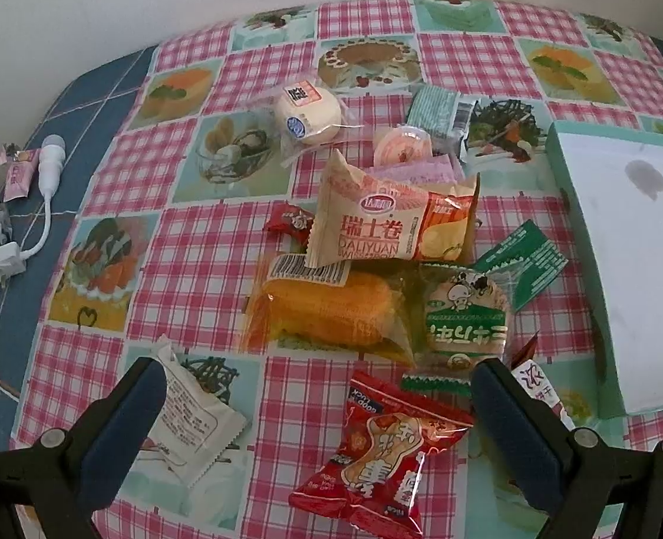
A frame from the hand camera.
Q: is the white round bun @ (309, 112) closer than 14 inches to the camera
A. No B. Yes
A: B
Q: Distance from the pink jelly cup @ (403, 144) to the mint packet @ (430, 109)?
A. 4 inches B. 2 inches
A: B
Q: Give the 3D distance separating the green mushroom packet @ (465, 318) and the white sachet @ (194, 421).
A. 7 inches B. 3 inches C. 13 inches D. 2 inches
A: A
Q: Distance, pixel (158, 421) to the white round bun @ (309, 112)?
A. 6 inches B. 10 inches
A: B
